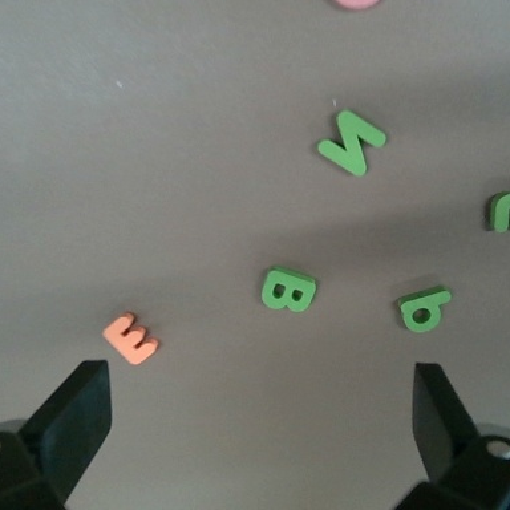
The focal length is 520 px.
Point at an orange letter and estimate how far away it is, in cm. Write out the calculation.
Pixel: (132, 338)
Opposite edges: (113, 320), (148, 357)
Span in the image = sqrt((148 - 113)**2 + (357 - 320)**2) = 51 px
True span ~ 3.3 cm
Distance = focal length * true span / span in the image = 520 * 3.3 / 51 = 33.6 cm
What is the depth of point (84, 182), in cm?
31.3
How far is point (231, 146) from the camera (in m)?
0.310
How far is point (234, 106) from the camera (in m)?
0.305
